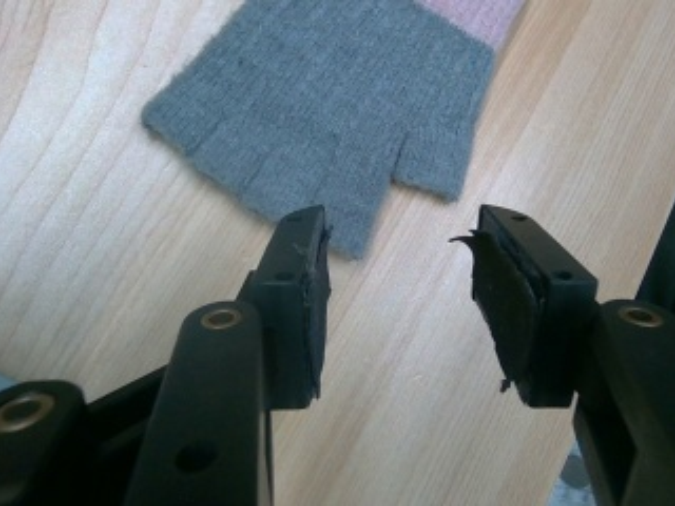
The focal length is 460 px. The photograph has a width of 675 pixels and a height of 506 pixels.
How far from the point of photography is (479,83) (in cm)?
19.2

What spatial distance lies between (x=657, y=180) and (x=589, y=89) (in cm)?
5.3

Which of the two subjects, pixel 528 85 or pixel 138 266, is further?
pixel 528 85

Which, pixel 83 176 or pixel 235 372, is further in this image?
pixel 83 176

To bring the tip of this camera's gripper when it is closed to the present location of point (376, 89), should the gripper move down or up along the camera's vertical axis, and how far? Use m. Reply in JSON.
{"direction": "up", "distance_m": 0.062}

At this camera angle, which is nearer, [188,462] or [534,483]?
[188,462]

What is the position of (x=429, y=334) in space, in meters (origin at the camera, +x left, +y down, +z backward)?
(-0.036, 0.032, -0.178)

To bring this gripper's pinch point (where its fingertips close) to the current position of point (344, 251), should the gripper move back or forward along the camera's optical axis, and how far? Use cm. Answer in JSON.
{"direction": "forward", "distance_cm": 6.7}

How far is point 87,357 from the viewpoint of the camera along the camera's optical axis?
0.159m

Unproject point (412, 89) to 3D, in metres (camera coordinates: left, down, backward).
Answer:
(-0.031, -0.067, -0.186)

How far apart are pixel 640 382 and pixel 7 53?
0.681ft

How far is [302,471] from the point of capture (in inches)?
6.50

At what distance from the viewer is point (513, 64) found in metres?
0.197

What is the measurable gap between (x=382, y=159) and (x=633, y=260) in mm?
123

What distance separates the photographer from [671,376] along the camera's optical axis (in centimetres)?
5.8

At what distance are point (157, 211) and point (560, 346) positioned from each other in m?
0.140

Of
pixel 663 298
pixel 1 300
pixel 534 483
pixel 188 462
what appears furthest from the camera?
pixel 663 298

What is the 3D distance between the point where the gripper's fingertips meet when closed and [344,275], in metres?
0.070

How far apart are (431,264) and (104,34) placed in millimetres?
148

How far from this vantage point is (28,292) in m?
0.159

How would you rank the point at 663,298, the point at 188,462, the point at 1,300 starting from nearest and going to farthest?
the point at 188,462 < the point at 1,300 < the point at 663,298

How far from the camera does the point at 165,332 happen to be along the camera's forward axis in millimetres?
163

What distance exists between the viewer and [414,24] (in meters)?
0.191

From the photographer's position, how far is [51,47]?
0.169 meters

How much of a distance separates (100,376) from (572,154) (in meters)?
0.206

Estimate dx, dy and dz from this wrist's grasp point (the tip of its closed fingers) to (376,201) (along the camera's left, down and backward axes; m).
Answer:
(-0.003, -0.016, -0.072)

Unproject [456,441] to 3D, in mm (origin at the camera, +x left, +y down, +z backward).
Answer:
(-47, 73, -175)
